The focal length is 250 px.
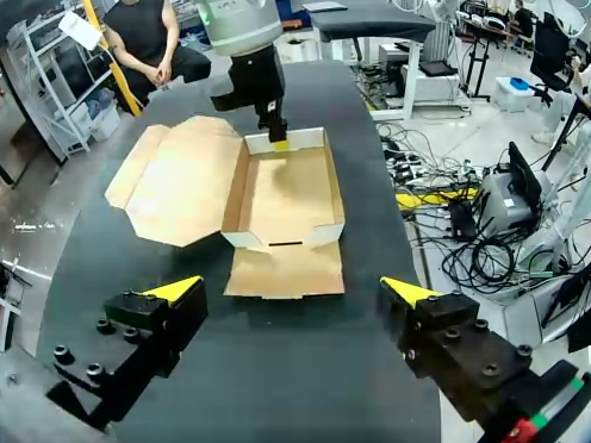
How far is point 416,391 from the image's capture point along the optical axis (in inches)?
8.24

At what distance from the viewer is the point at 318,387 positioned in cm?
23.3

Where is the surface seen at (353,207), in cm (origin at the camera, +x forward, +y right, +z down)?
(35.5, 8.3, -1.9)

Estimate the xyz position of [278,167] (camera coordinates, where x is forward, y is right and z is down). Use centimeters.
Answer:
(41.5, -2.9, -9.1)

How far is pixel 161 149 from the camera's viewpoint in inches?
14.14

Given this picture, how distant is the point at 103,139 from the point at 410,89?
314.8 centimetres

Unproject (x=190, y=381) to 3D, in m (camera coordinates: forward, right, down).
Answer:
(0.246, -0.127, 0.203)

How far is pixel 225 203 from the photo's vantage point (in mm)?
338

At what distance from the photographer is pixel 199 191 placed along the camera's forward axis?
33.5cm

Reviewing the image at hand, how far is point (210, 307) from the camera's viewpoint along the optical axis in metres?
0.300

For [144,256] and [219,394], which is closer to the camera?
[219,394]

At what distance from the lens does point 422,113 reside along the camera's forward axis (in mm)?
1629

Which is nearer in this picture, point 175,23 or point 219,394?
point 219,394

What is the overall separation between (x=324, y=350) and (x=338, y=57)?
56.42 inches

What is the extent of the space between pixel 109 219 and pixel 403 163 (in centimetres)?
139.3

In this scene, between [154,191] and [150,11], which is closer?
[154,191]

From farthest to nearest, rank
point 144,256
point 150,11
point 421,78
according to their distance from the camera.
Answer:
point 421,78
point 150,11
point 144,256

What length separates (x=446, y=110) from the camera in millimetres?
1630

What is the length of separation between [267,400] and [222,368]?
0.066 m

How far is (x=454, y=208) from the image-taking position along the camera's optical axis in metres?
1.020

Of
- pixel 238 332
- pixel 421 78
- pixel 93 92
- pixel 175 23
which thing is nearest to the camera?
pixel 238 332

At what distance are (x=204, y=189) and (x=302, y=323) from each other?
220 mm

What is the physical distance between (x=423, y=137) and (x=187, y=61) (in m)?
1.601
